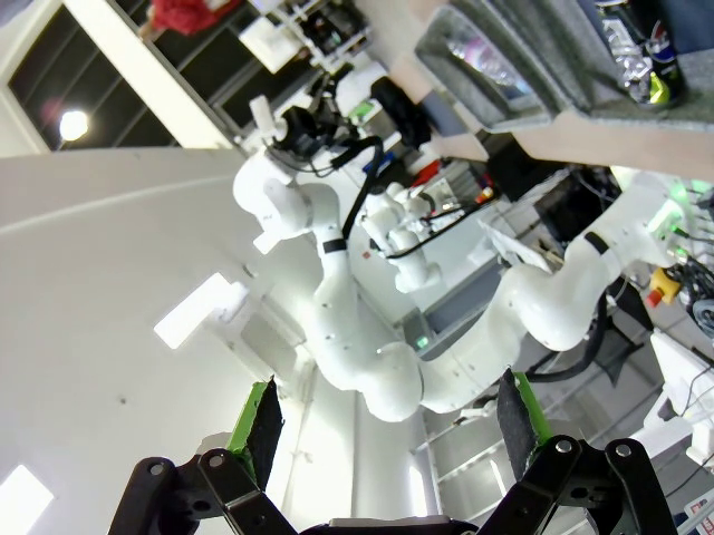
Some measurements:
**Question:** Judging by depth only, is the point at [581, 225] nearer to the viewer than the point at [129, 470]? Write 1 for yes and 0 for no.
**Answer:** 0

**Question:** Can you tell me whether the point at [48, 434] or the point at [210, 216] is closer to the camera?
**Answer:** the point at [48, 434]

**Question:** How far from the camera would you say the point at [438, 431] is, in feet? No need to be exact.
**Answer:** 13 feet

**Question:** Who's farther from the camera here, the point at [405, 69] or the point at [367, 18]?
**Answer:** the point at [367, 18]

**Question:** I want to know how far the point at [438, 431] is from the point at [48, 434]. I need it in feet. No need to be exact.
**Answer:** 11 feet

